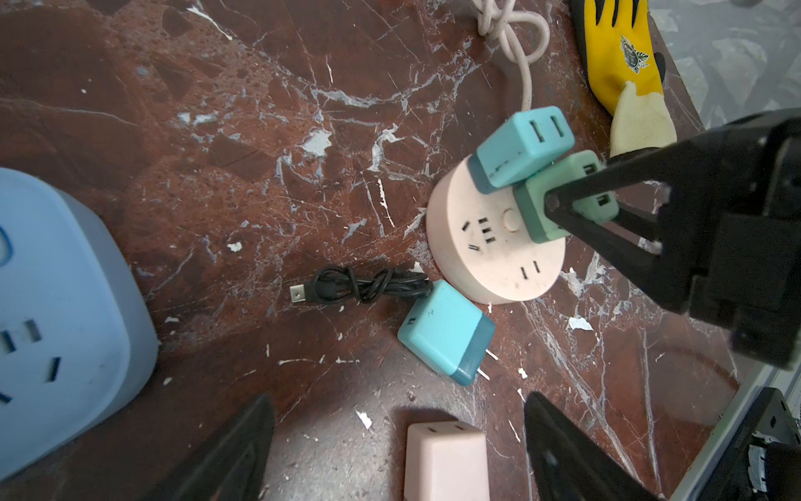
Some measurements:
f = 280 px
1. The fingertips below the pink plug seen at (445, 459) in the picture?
no
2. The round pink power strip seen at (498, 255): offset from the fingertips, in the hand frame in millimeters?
65 right; 2 up; 98 forward
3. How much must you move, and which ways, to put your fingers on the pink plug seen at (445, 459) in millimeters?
24 right; 66 down; 20 forward
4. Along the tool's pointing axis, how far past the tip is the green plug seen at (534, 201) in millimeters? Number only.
110
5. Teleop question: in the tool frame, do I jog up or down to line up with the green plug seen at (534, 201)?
up
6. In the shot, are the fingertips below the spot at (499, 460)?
no
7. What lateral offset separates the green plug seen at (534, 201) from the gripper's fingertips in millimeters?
87 right
